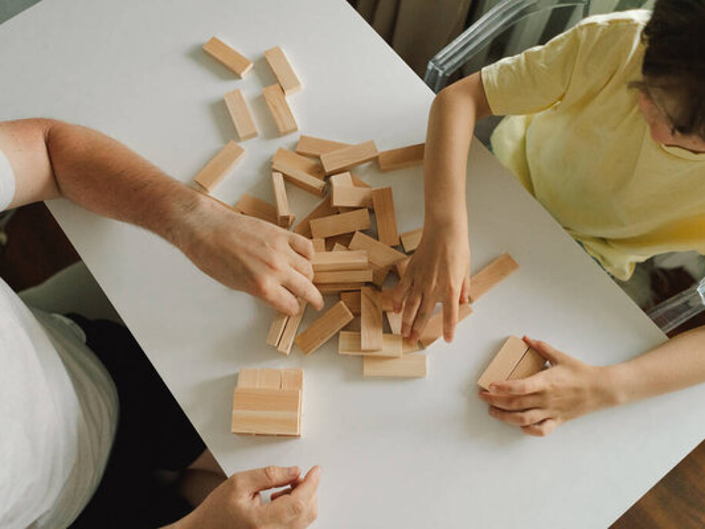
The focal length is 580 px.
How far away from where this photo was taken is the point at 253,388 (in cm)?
89

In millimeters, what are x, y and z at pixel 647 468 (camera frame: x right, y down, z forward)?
(448, 310, 888)

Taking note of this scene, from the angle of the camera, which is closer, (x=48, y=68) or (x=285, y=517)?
(x=285, y=517)

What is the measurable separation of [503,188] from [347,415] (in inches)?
18.9

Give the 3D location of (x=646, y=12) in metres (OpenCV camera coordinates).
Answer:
(0.50, -0.43, 0.99)

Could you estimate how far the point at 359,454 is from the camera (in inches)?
34.4

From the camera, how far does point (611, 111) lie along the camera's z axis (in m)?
1.04

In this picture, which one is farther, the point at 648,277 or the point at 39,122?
the point at 648,277

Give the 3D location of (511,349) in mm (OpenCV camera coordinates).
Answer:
(253, 136, 929)

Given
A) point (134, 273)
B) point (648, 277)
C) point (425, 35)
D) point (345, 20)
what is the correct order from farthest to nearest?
point (425, 35) → point (648, 277) → point (345, 20) → point (134, 273)

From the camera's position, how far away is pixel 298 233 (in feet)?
3.33

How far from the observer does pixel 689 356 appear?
3.02 ft

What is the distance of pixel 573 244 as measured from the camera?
100 centimetres

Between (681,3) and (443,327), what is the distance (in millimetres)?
542

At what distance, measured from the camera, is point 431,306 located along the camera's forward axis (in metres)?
0.92

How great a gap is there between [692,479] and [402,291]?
136 cm

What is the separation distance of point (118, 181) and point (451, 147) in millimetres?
566

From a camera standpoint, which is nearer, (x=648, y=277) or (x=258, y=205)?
(x=258, y=205)

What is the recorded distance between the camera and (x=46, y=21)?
44.2 inches

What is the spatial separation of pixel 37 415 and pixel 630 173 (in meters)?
1.09

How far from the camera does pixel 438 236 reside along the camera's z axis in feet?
3.09

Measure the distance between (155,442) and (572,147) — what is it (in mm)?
1003

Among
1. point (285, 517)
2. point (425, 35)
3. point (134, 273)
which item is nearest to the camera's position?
point (285, 517)
